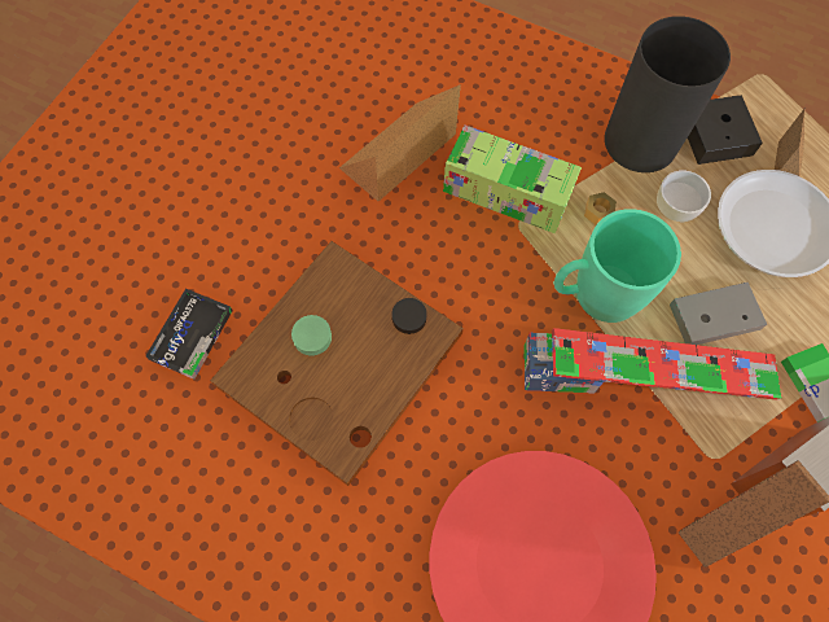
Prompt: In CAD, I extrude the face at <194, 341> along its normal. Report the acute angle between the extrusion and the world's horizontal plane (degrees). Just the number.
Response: 90

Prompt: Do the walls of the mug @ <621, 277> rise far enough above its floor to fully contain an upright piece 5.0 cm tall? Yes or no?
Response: Yes

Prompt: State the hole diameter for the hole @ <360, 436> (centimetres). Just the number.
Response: 2.3

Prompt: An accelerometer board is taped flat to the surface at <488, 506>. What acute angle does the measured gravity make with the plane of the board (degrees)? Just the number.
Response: 70

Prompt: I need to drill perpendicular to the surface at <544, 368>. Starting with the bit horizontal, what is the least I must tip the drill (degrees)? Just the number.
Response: 90

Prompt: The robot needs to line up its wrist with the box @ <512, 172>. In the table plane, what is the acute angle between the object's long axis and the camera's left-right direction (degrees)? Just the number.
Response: 23

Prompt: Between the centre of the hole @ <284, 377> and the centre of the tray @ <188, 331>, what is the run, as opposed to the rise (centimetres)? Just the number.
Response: 12.1

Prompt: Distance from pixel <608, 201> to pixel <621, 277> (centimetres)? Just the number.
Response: 9.5

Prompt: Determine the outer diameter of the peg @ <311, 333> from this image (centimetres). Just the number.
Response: 4.2

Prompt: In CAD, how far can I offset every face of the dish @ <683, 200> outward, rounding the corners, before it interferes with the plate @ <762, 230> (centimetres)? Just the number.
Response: 1.2

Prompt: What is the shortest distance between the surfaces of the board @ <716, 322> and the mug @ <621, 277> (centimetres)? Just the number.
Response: 2.9

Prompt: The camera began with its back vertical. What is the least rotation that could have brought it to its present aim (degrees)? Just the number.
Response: 67

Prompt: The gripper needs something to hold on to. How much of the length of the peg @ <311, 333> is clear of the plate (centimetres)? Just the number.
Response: 1.3

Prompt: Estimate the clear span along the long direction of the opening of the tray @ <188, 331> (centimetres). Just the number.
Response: 8.0

